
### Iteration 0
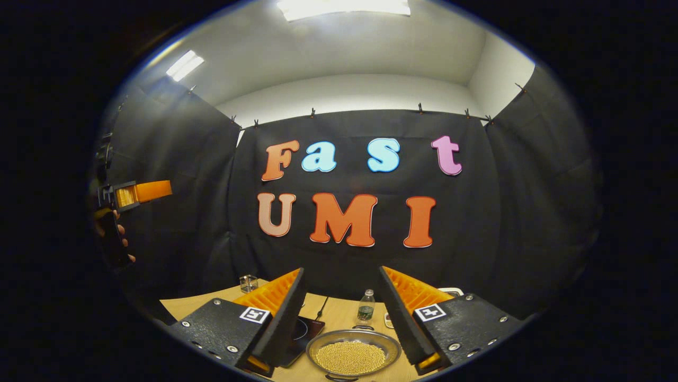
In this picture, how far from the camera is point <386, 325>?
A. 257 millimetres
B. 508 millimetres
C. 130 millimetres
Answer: B
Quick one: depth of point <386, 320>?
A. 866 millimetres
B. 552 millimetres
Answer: B
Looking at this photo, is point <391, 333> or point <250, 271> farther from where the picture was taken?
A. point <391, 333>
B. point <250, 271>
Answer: B
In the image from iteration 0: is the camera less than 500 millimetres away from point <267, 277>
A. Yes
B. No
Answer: B

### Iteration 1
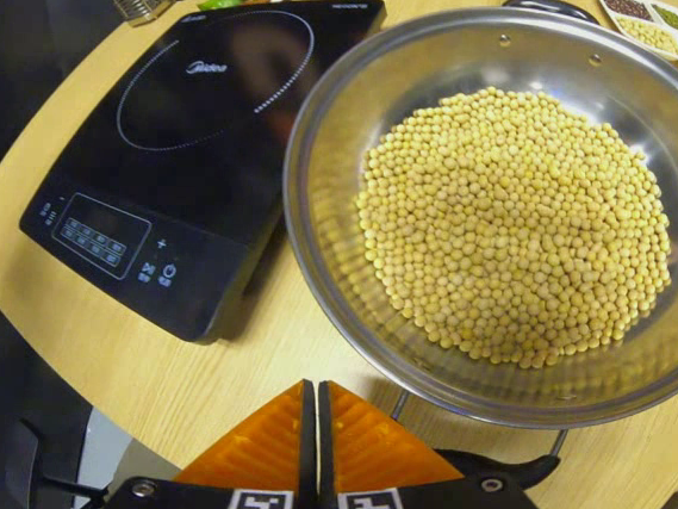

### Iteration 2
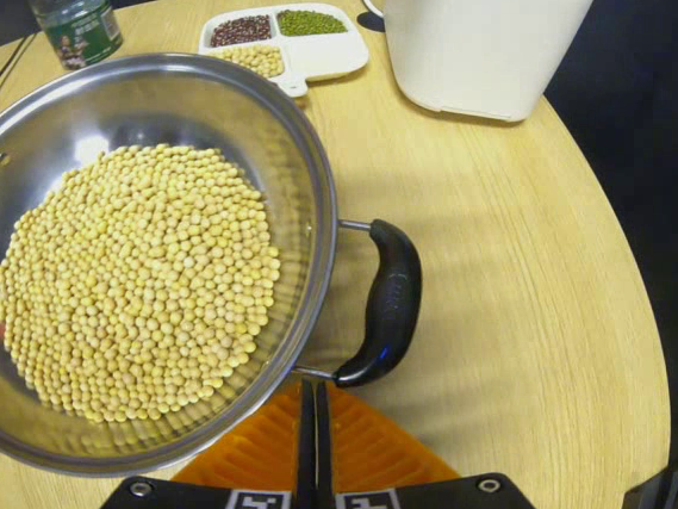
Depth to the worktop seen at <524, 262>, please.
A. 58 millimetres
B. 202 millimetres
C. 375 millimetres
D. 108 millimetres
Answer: B
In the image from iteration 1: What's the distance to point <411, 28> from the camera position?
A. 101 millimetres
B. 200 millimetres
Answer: B

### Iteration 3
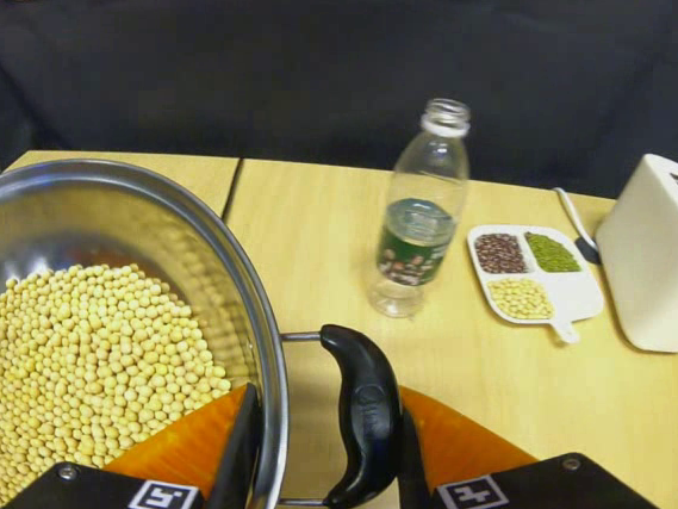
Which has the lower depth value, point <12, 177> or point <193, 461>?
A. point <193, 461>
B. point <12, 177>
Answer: A
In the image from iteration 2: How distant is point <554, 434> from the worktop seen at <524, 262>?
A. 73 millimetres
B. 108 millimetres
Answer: B
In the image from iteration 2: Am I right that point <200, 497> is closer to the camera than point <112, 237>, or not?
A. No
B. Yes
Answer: B
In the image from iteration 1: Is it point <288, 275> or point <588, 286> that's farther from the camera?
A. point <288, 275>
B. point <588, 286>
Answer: A
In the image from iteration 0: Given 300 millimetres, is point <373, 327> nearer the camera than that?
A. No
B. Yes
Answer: A
